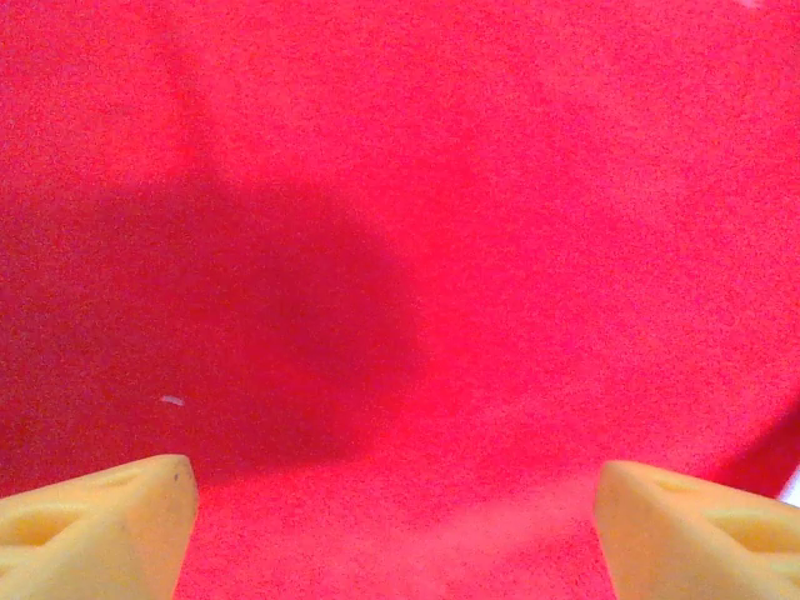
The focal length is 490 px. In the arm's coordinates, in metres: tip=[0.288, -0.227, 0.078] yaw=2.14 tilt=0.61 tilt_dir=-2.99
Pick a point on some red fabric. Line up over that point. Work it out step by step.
Red fabric: at (443, 256)
Spot straight below the gripper: (343, 433)
Offset right in the image ≈ 0.031 m
Offset up in the image ≈ 0.055 m
Image right, in the arm's axes = (cos(yaw), sin(yaw)) = (cos(2.14), sin(2.14)) = (-0.539, 0.842)
Image up, in the arm's axes = (-sin(yaw), cos(yaw)) = (-0.842, -0.539)
Move = offset right · image right + offset up · image up = 0.031 · (-0.539, 0.842) + 0.055 · (-0.842, -0.539) = (-0.063, -0.004) m
New position = tip + move = (0.288, -0.227) + (-0.063, -0.004) = (0.225, -0.231) m
Length of the move = √((-0.063)² + (-0.004)²) = 0.063 m
Lined up to begin with (within 0.02 m)? 0.063 ≥ 0.02, so no
